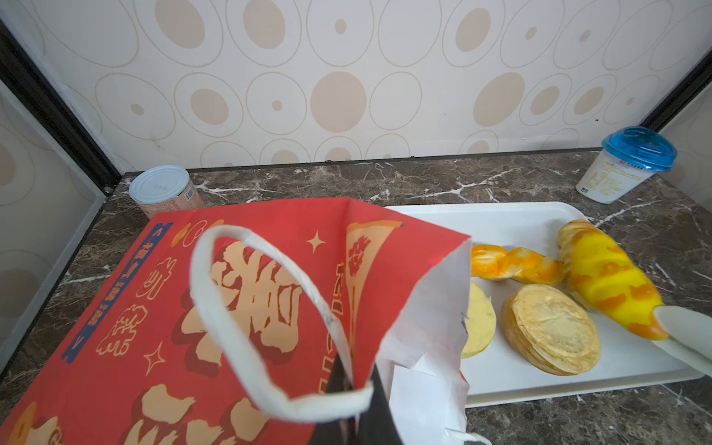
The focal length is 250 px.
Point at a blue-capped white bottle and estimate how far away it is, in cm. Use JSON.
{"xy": [639, 153], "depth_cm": 41.2}
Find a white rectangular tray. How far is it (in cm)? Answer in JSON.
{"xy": [508, 224], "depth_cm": 42.9}
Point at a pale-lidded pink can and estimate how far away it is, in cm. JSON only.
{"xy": [161, 189], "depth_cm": 35.0}
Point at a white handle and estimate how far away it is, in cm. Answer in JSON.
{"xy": [310, 408], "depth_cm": 6.6}
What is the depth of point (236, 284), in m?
0.151
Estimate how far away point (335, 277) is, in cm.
13.8
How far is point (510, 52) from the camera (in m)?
0.454
